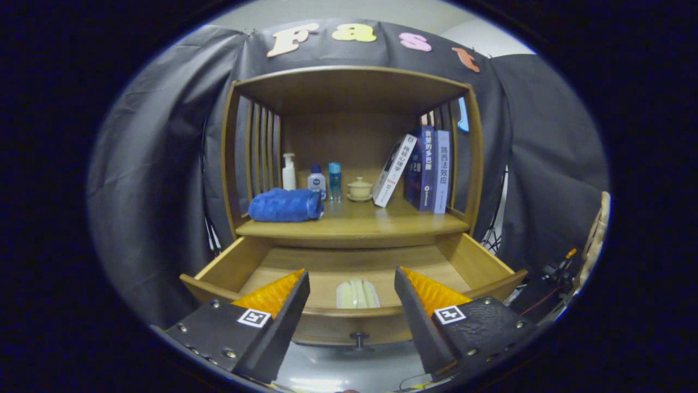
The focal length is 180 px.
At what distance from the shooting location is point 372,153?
65.7cm

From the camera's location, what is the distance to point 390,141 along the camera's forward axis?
0.648m

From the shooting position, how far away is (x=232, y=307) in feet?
0.211

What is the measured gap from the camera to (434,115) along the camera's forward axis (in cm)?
47.5

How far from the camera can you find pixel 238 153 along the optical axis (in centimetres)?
63.1

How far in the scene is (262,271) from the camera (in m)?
0.362

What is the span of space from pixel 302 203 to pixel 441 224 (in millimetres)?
327

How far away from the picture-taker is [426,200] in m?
0.480

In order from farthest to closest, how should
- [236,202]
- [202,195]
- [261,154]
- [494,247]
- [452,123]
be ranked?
[494,247], [202,195], [261,154], [452,123], [236,202]

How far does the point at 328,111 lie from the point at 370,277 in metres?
0.633

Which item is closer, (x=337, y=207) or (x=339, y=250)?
(x=339, y=250)

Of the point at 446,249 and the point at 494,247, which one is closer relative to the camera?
the point at 446,249

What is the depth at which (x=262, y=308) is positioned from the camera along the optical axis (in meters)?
0.076

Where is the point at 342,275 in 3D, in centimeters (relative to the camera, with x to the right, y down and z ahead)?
(-2.4, 18.6, 37.5)

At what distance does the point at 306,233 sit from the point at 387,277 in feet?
0.697

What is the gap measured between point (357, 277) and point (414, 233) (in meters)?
0.166

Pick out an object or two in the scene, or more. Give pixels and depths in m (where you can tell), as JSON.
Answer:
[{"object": "small dark knob", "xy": [359, 341]}, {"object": "white pump bottle", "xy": [289, 172], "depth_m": 0.566}, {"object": "wooden cabinet", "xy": [351, 87], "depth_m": 0.366}, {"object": "thin blue bottle", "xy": [334, 181], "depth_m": 0.586}, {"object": "countertop", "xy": [381, 221], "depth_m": 0.410}, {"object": "rolled blue towel", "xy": [286, 205], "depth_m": 0.385}]

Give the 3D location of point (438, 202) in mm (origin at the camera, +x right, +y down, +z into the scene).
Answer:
(237, -3, 454)
